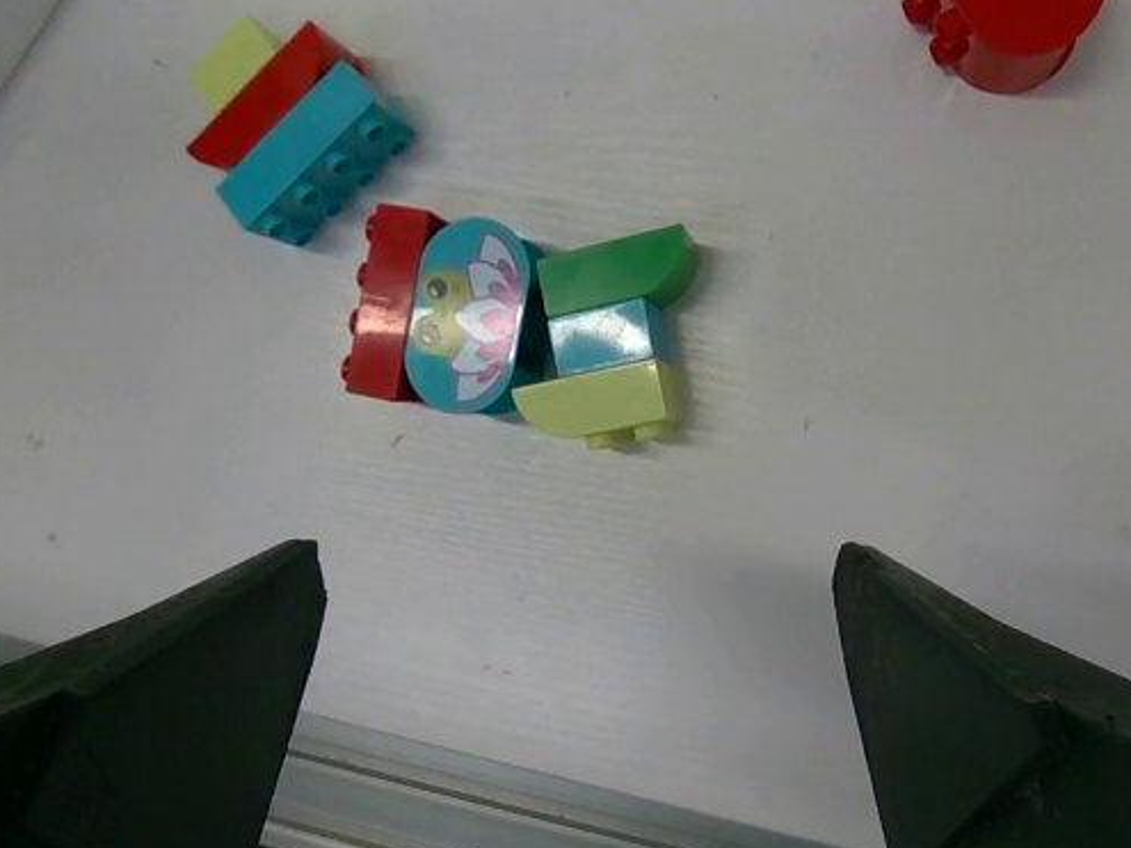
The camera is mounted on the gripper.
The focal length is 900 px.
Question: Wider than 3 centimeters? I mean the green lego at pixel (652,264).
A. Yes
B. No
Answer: B

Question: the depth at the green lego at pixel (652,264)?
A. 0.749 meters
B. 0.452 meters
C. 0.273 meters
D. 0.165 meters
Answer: C

